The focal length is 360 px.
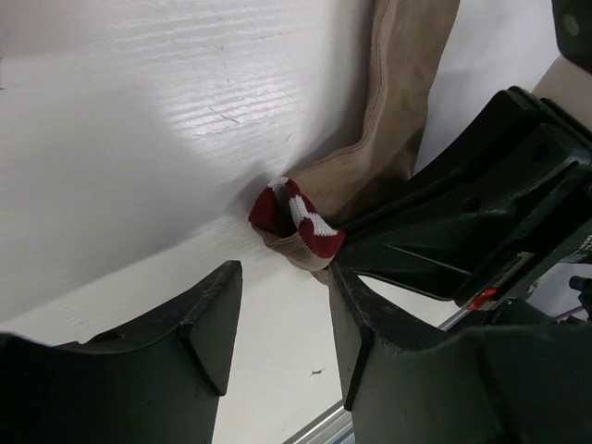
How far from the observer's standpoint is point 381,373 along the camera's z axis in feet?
0.185

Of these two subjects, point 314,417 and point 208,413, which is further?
point 314,417

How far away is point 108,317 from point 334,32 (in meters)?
0.157

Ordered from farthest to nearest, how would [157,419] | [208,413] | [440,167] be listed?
1. [440,167]
2. [208,413]
3. [157,419]

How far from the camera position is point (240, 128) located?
15.1 centimetres

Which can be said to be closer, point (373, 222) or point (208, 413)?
point (208, 413)

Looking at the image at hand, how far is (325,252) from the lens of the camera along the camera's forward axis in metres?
0.170

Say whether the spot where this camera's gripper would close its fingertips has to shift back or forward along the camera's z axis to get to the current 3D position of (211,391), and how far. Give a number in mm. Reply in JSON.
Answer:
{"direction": "back", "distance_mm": 52}

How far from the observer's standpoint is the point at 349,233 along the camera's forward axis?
192 mm

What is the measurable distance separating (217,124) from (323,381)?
0.780 ft

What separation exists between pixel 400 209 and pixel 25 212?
15.9 centimetres

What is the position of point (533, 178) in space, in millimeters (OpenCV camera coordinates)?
(95, -20, 146)

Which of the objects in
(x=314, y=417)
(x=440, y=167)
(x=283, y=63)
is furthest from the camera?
(x=314, y=417)

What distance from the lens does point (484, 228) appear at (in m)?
0.179

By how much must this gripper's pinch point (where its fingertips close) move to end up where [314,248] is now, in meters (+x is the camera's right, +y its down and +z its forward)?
(0.013, -0.007, 0.016)

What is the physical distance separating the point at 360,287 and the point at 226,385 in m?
0.056

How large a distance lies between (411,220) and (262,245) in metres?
0.076

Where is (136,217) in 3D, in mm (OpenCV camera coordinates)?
(-64, -4, 143)

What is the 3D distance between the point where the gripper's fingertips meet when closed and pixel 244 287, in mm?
55

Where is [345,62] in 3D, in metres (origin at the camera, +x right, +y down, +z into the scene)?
(0.021, -0.075, 0.165)

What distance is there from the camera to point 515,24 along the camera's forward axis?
0.225 meters

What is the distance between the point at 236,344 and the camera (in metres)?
0.215

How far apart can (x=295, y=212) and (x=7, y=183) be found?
0.104 meters

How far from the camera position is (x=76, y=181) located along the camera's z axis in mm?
124

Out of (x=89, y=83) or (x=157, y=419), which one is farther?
(x=89, y=83)

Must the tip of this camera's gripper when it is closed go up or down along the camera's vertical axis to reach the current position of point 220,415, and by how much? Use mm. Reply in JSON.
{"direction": "down", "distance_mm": 40}

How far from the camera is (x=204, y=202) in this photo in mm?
157
